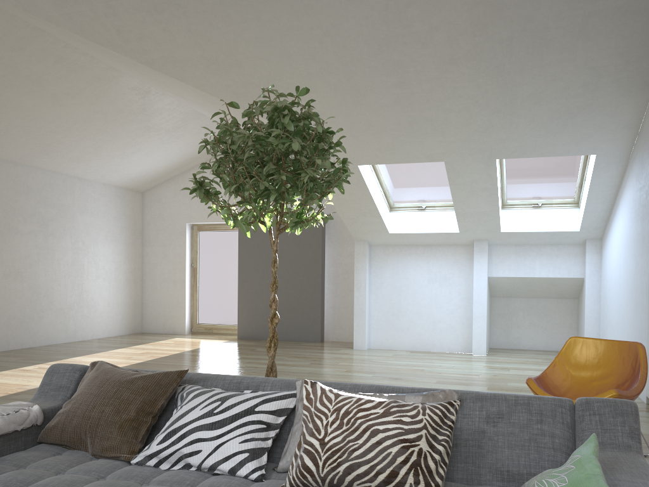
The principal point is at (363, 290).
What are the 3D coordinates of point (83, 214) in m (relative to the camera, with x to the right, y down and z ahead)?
(-4.78, -1.29, 9.63)

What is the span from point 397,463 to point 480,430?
0.44 m

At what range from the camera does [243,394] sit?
2167 millimetres

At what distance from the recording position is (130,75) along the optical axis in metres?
7.16

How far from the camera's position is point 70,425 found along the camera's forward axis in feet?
7.32

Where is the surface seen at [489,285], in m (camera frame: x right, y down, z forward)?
(1.98, -0.07, 8.82)

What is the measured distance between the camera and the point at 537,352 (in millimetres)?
8756

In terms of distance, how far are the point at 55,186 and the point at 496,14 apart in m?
7.54

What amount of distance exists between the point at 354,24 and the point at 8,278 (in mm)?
6529

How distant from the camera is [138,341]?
962cm

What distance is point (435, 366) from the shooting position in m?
7.26

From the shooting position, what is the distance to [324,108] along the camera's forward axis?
5856 millimetres

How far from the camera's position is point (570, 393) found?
379 cm

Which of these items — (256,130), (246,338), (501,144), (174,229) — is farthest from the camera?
(174,229)

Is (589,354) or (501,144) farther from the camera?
(501,144)

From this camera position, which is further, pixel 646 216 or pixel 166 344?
pixel 166 344

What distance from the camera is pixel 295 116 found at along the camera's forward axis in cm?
242

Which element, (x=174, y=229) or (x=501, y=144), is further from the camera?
(x=174, y=229)

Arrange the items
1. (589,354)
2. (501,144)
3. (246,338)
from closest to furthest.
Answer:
(589,354) → (501,144) → (246,338)

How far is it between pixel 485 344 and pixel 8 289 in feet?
23.2

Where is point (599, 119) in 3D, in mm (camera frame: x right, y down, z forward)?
(2323, -1680, 5540)

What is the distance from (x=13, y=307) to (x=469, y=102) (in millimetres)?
7133

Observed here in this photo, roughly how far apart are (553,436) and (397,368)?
512cm
